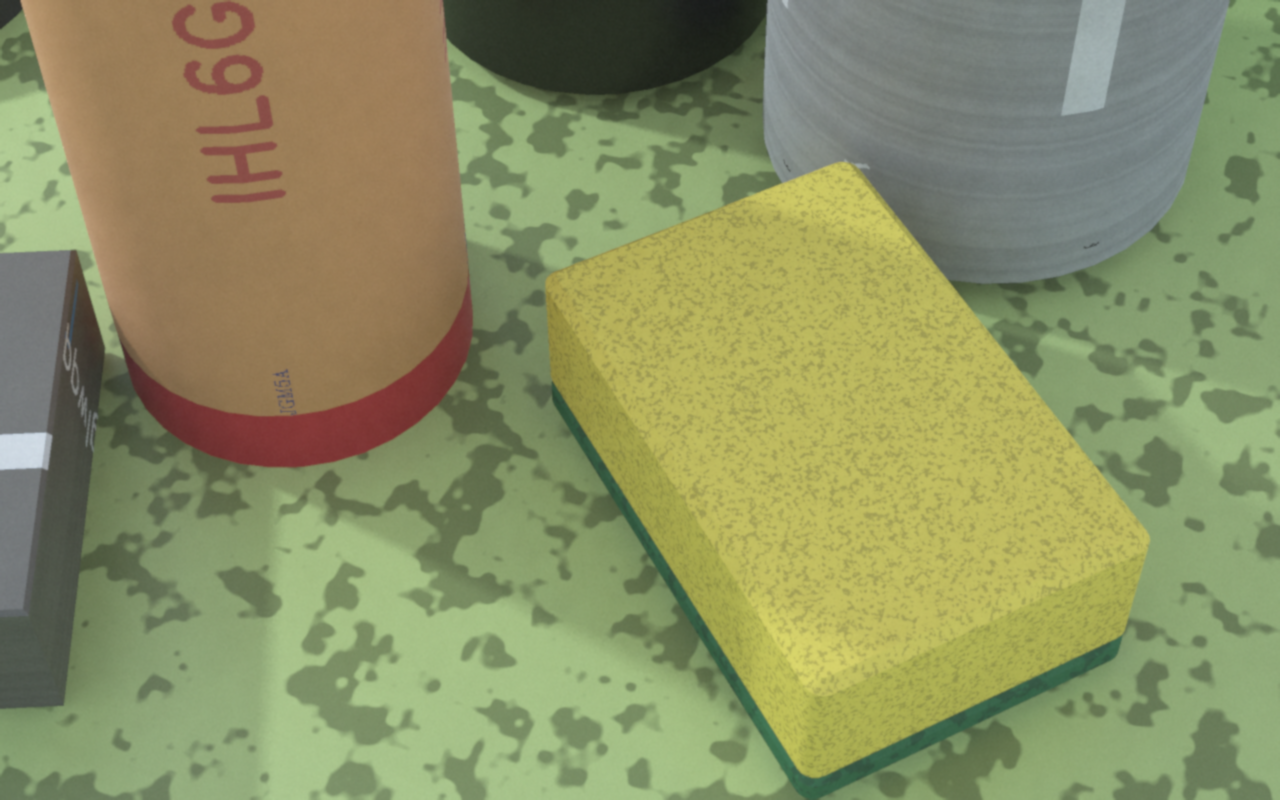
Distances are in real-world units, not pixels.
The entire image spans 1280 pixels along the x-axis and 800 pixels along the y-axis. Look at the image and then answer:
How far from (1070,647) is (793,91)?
0.116 metres

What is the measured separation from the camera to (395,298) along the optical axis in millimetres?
390

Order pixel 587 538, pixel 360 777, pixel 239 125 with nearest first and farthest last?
pixel 239 125 < pixel 360 777 < pixel 587 538

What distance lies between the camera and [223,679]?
38.5 centimetres

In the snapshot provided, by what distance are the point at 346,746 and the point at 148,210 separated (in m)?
0.091

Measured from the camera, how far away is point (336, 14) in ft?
1.107

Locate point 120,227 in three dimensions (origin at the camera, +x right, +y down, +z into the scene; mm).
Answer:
(-83, -28, 373)

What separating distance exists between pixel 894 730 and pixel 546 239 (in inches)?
5.08

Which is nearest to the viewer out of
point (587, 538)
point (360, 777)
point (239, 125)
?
point (239, 125)

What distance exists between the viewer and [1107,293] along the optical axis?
43.6 centimetres

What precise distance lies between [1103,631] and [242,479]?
15.1 cm

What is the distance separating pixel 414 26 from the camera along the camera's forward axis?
1.166 ft

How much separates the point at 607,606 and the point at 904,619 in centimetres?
6.2

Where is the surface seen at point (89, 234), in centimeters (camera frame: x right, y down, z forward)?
(-9.2, -2.8, 39.0)

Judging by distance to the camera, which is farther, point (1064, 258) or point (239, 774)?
point (1064, 258)

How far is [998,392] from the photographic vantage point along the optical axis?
37.7 cm

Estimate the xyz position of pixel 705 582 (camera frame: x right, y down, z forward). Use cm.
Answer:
(1.0, 2.9, 37.3)

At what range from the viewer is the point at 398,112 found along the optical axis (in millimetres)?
362

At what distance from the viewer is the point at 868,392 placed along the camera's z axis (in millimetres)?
378

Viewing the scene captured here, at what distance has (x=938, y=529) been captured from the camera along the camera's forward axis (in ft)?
1.184

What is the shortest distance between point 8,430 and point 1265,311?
0.742 ft

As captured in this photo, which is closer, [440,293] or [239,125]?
[239,125]

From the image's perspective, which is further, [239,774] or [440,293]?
[440,293]
